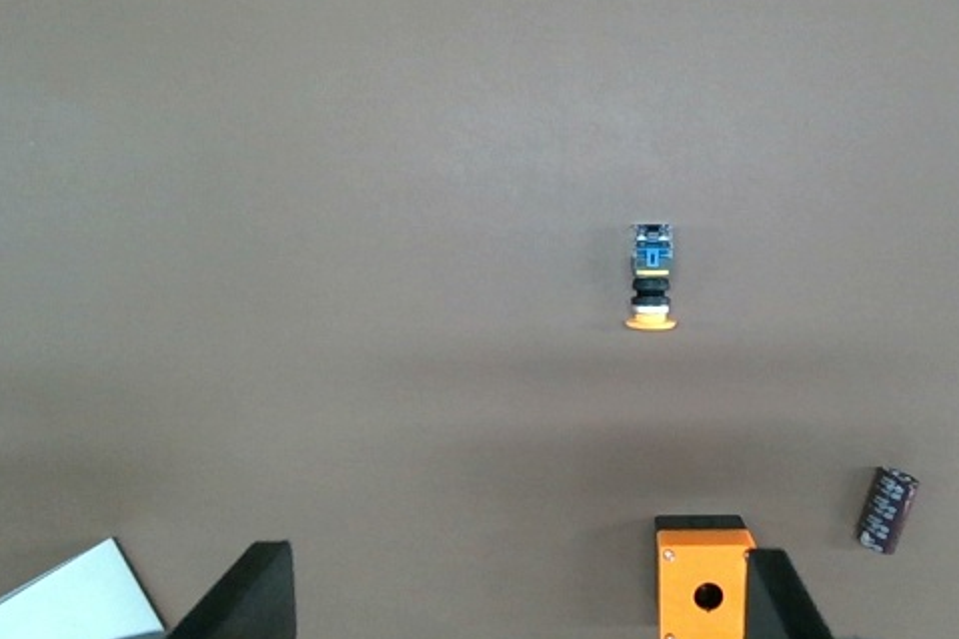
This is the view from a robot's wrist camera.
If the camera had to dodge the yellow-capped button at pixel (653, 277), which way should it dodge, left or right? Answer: left
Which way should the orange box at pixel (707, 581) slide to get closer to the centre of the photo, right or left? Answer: left
